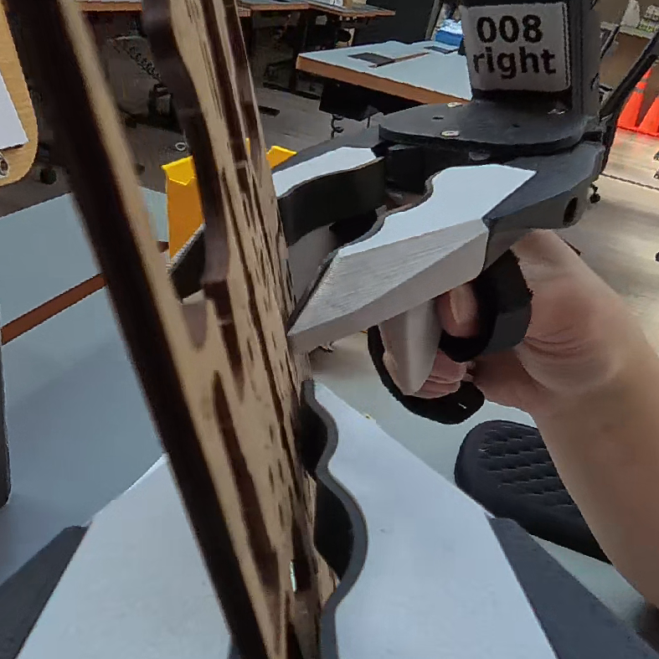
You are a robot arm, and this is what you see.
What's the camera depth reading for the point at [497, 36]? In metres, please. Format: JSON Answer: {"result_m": 0.265}
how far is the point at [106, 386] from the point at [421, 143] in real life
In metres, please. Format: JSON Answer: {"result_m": 0.365}
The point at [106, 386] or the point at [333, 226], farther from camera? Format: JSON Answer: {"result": "point at [106, 386]"}
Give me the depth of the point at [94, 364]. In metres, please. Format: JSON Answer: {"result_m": 0.552}
